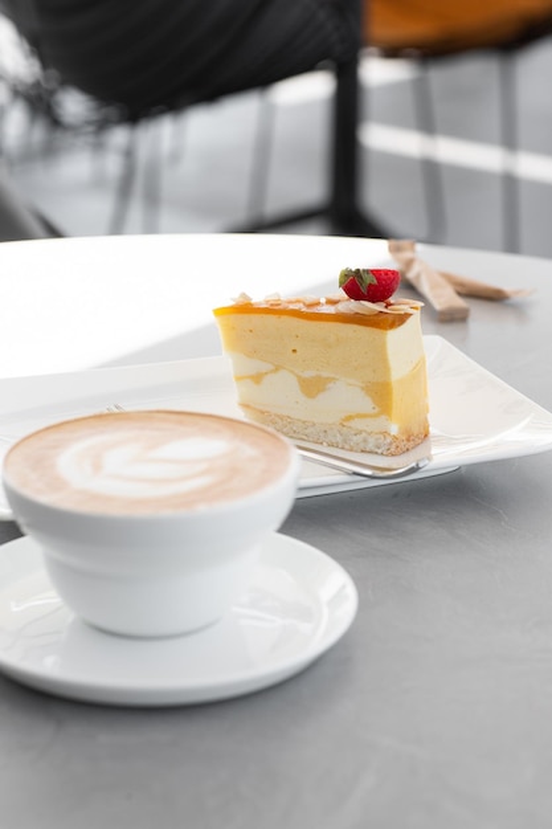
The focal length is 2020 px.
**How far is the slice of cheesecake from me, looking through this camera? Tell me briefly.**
93.6 centimetres or so.

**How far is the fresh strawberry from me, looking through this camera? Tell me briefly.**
Close to 92.9 centimetres.

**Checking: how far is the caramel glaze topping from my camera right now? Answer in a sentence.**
I'd estimate 94.4 centimetres.

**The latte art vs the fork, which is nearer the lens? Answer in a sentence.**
The latte art is closer.

